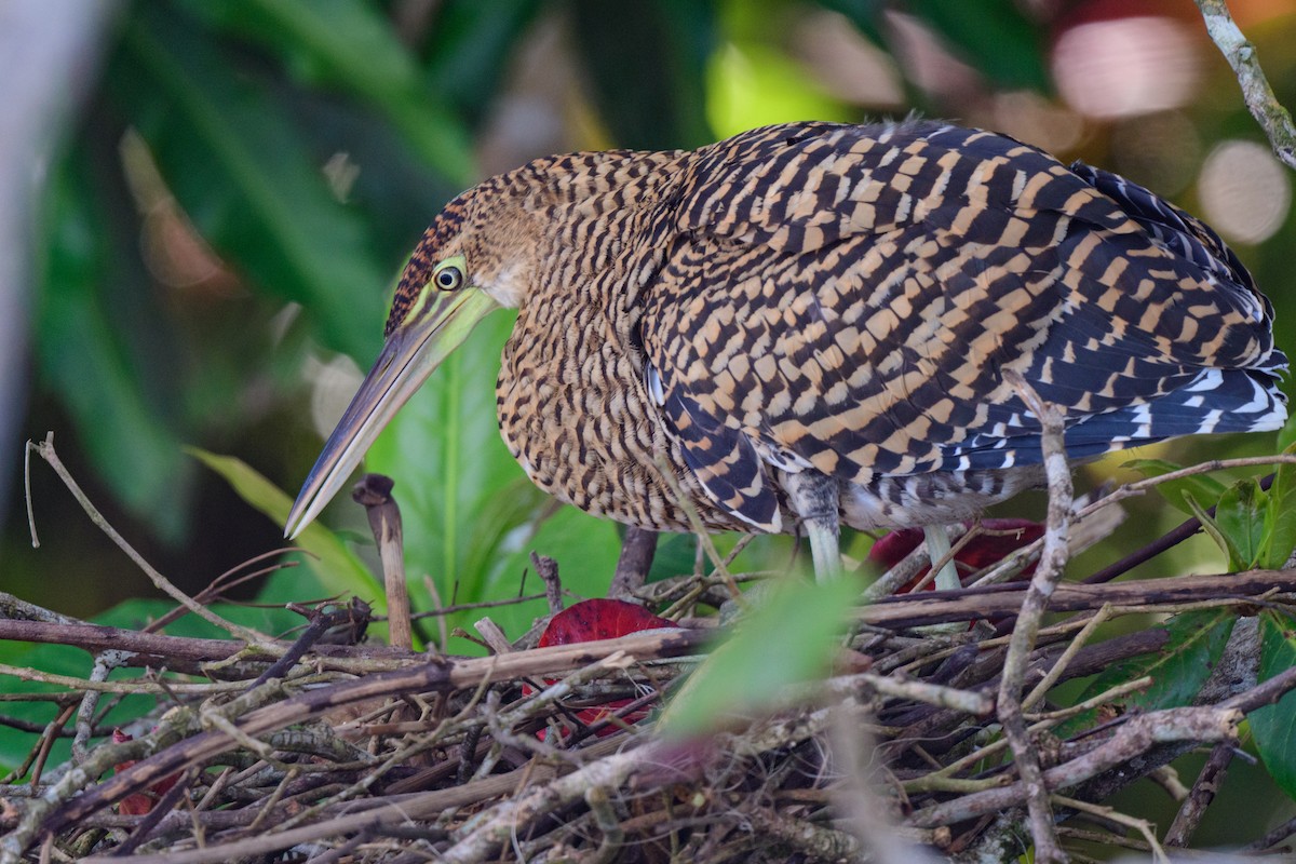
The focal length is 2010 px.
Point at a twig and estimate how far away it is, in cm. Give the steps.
Position in the image: (1096, 758)
Opposite edges: (907, 823), (1239, 712)
Size in the image = √((1239 - 907)² + (823 - 712)²) = 350 px
True size ≈ 11.6 cm
Depth = focal length × true size / size in the image = 2010 × 11.6 / 350 = 66.6 cm
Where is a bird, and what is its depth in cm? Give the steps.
Position in the image: (822, 329)
Opposite edges: (387, 337), (1265, 313)
Size in the image = √((1265 - 387)² + (337 - 313)²) = 878 px
True size ≈ 36.0 cm
Depth = focal length × true size / size in the image = 2010 × 36.0 / 878 = 82.4 cm
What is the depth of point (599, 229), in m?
0.94
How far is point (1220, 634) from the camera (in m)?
0.76
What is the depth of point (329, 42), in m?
1.00
